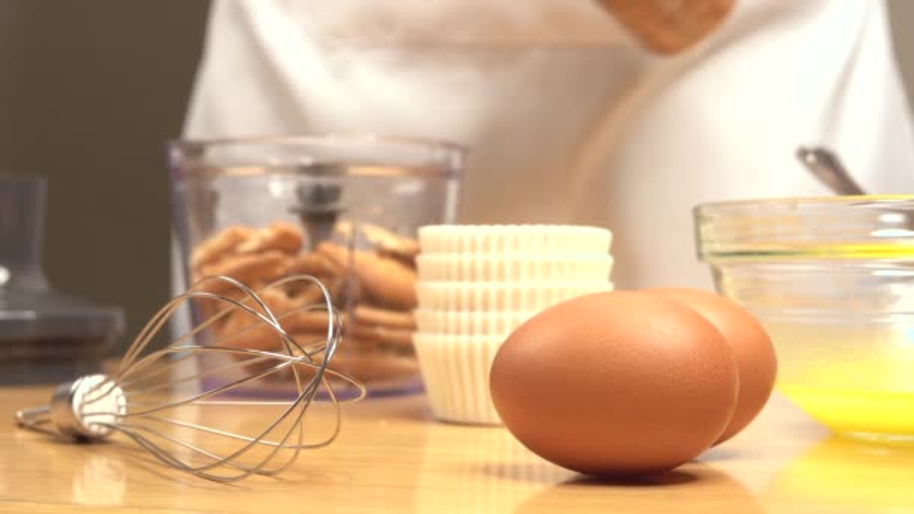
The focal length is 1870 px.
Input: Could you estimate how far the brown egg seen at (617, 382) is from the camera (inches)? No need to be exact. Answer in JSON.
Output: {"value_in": 18}
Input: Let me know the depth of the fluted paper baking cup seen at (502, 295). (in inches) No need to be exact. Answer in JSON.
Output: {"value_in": 23}
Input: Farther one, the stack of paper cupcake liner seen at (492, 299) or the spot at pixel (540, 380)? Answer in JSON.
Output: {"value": "stack of paper cupcake liner seen at (492, 299)"}
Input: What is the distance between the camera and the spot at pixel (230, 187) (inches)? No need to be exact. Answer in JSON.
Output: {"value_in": 27}
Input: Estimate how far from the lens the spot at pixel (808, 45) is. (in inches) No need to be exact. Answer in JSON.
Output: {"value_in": 34}
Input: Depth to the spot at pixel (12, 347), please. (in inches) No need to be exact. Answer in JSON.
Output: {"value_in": 28}
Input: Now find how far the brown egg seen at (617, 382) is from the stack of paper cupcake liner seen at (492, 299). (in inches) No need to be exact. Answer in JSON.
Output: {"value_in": 5}
